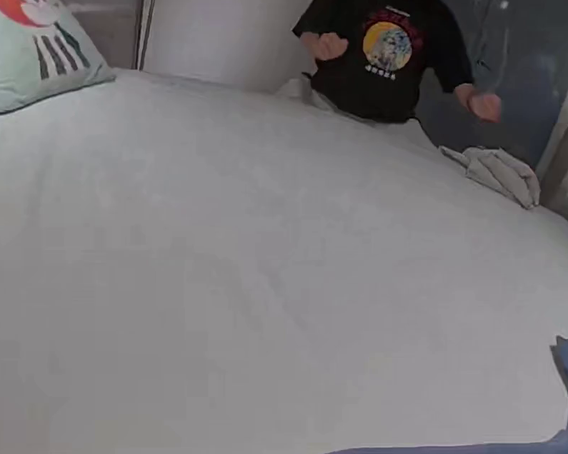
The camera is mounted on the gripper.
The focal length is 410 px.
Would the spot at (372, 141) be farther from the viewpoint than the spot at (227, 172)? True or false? true
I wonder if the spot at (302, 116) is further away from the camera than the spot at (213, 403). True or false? true
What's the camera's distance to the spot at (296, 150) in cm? 71.1cm
